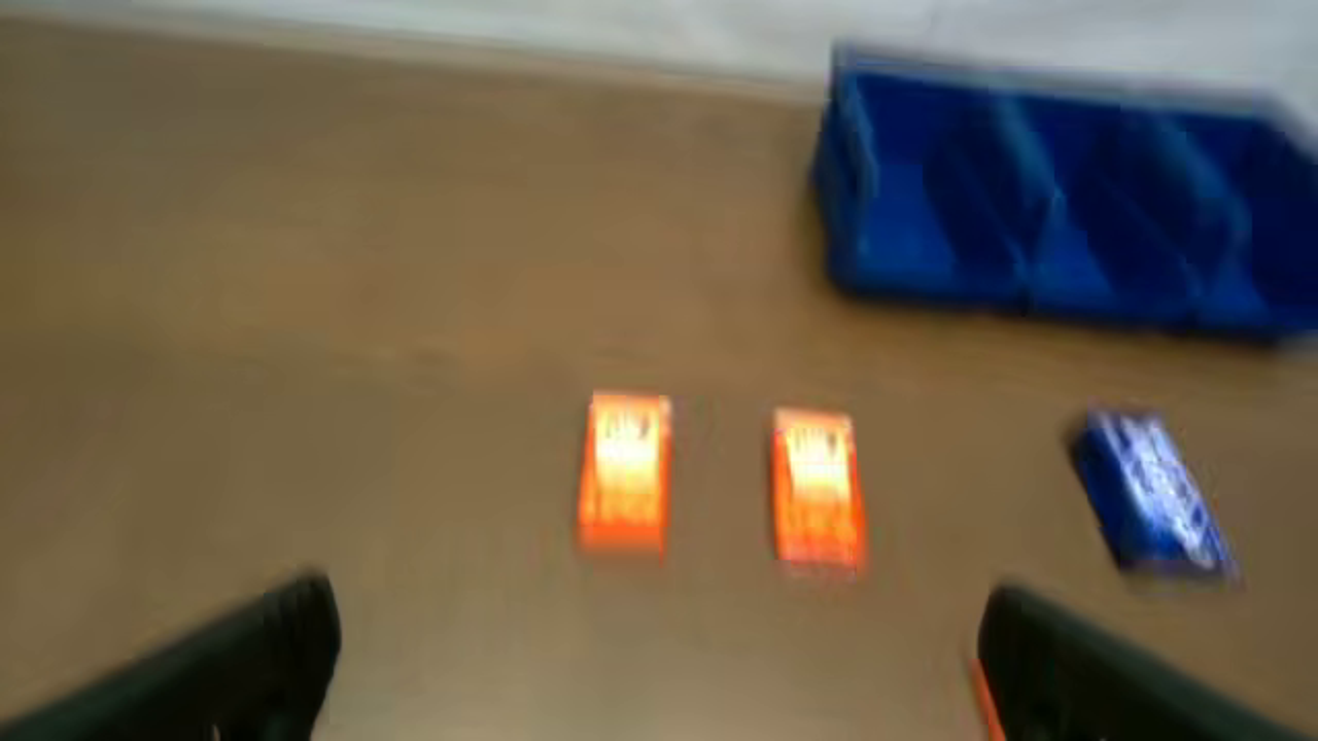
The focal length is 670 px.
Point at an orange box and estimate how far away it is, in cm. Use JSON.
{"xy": [629, 425], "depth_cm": 31.2}
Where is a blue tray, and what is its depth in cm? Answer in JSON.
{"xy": [1100, 204], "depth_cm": 43.2}
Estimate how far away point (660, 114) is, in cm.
51.6
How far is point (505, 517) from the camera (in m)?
0.283
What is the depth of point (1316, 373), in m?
0.393
